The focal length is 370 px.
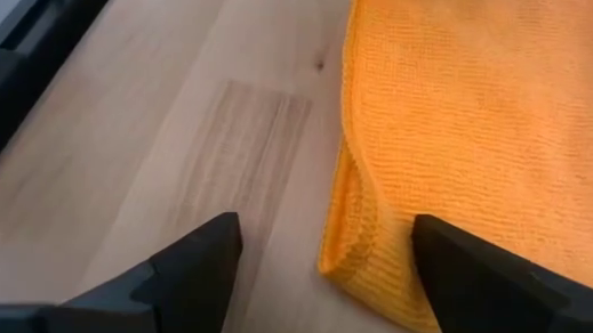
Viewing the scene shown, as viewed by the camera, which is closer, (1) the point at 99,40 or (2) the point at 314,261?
(2) the point at 314,261

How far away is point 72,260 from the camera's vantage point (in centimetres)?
9.7

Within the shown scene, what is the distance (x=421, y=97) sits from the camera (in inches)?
4.92

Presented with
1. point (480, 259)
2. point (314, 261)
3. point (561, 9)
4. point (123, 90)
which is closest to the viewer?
point (480, 259)

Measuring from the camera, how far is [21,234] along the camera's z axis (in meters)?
0.100

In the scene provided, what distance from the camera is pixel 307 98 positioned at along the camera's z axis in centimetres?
12.4

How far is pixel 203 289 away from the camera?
0.276 ft

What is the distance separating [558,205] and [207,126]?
0.356 ft

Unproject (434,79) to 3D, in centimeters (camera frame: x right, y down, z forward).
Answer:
(4.7, -3.0, 12.9)

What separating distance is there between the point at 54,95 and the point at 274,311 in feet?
0.327

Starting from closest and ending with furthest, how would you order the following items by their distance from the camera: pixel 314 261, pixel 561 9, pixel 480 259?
1. pixel 480 259
2. pixel 314 261
3. pixel 561 9

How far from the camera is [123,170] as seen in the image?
11.0 cm

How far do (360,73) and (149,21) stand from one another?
0.080 meters

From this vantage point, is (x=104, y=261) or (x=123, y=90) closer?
(x=104, y=261)

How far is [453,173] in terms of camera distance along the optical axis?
0.367 ft

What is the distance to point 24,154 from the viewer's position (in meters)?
0.111

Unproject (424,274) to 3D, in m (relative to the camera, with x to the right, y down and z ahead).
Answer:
(0.034, 0.029, 0.100)

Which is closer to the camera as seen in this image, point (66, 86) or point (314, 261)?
point (314, 261)

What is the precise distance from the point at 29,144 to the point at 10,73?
0.028 metres

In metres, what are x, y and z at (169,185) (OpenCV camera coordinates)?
(-0.037, 0.006, 0.108)

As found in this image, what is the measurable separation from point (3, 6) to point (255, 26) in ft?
0.303

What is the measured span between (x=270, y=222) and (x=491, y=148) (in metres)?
0.073

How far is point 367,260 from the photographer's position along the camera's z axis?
0.312ft
